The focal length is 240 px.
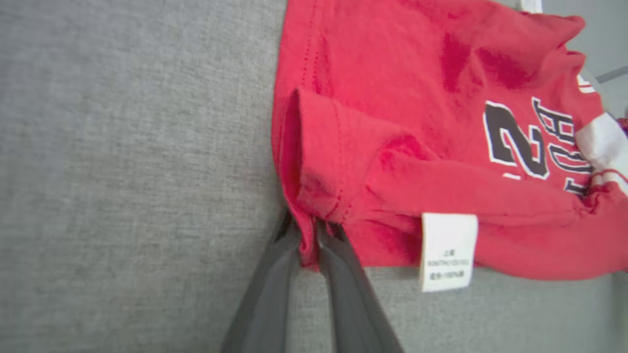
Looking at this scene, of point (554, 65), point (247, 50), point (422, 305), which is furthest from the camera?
point (554, 65)

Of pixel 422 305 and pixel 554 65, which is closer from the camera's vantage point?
pixel 422 305

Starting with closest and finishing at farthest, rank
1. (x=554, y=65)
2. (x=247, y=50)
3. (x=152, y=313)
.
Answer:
(x=152, y=313) → (x=247, y=50) → (x=554, y=65)

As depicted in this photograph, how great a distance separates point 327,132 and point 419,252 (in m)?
0.07

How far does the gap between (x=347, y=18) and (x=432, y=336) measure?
0.560 feet

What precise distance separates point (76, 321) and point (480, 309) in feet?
0.62

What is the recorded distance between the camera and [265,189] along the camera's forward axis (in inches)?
3.59

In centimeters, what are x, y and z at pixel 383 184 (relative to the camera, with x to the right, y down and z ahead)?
(3.0, -0.1, 10.4)

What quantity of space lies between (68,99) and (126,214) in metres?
0.04

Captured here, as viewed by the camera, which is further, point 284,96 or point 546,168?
point 546,168

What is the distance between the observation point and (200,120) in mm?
84

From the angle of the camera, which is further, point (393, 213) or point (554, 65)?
point (554, 65)

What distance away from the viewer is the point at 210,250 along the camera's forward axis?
8.1cm

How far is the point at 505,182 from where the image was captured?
12.4 cm

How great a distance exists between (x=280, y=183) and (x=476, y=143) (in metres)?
0.12

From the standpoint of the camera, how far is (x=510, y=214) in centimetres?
12.3

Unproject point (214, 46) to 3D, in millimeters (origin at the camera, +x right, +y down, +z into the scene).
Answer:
(-38, -54, 90)

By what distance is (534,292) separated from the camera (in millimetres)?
166

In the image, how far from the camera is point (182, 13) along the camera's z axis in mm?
87

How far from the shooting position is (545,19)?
16.1 centimetres

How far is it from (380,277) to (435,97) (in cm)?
10.2

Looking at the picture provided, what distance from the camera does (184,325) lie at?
7.5cm

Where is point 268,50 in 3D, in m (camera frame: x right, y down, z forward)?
(-0.019, -0.058, 0.100)
